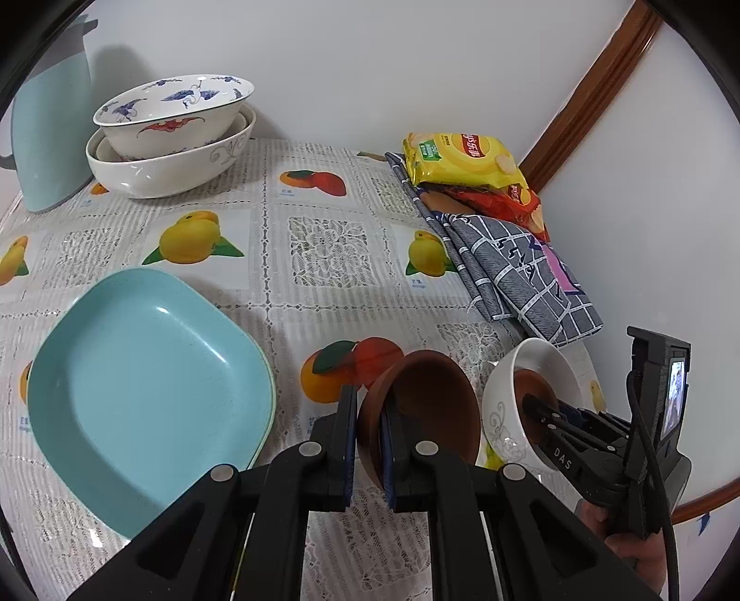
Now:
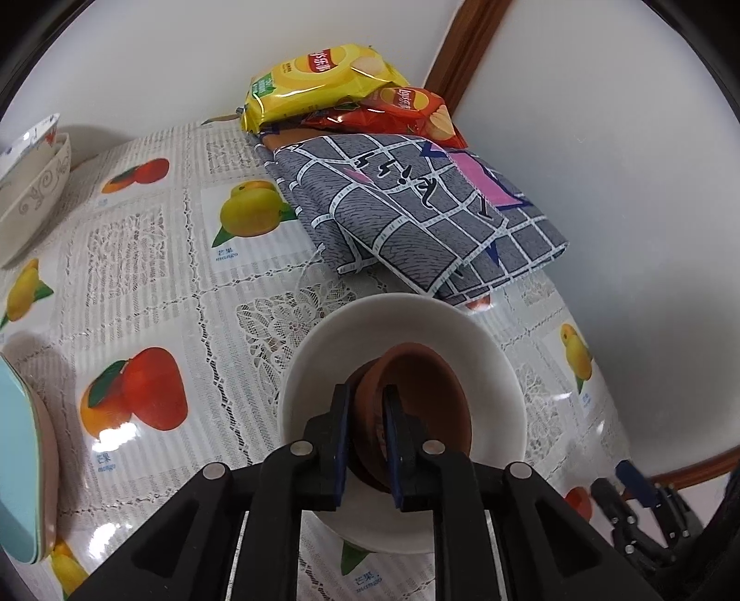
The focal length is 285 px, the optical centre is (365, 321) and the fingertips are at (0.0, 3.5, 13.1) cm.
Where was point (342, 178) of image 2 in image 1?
[504, 260]
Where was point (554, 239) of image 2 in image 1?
[595, 321]
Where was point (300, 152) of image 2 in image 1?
[472, 227]
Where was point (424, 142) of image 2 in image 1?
[530, 236]
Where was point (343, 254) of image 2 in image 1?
[496, 307]
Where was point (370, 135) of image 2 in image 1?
[500, 222]
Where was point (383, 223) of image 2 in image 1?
[528, 297]
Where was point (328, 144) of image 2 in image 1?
[481, 224]
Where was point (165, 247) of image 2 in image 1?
[369, 260]
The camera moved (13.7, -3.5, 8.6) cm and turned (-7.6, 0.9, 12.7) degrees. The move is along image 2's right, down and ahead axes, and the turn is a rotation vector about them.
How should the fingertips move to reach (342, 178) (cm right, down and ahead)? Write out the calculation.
In image 1: (504, 260)
Lens distortion: too large to triangulate
Depth by eye ≈ 17.6 cm
Right of the camera ≈ -1.5 cm
Down from the camera ≈ -9.7 cm
Offset = (right, down, depth) − fingertips = (-1.5, -9.7, 17.6) − (0.0, 3.5, 13.1) = (-1.5, -13.2, 4.5) cm
Is that point where the fingertips would close? no
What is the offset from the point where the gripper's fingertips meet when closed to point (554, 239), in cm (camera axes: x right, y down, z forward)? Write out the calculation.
In image 1: (595, 321)
Lens distortion: too large to triangulate
Depth by eye ≈ 24.6 cm
Right of the camera ≈ 20.2 cm
Down from the camera ≈ -8.8 cm
Offset = (right, down, depth) − fingertips = (20.2, -8.8, 24.6) − (0.0, 3.5, 13.1) = (20.2, -12.3, 11.5) cm
Is that point where the fingertips would close? no
